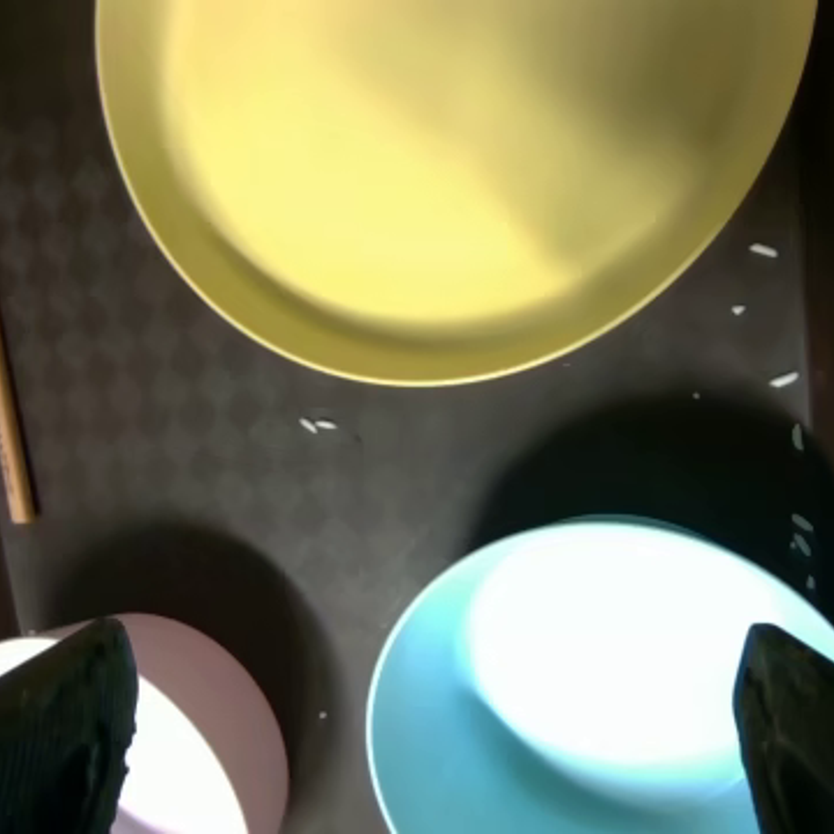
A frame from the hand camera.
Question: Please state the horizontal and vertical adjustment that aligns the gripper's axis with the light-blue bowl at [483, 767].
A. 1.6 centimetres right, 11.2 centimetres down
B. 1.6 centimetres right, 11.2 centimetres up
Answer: A.

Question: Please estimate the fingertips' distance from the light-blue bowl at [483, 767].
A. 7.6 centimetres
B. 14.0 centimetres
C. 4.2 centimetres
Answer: B.

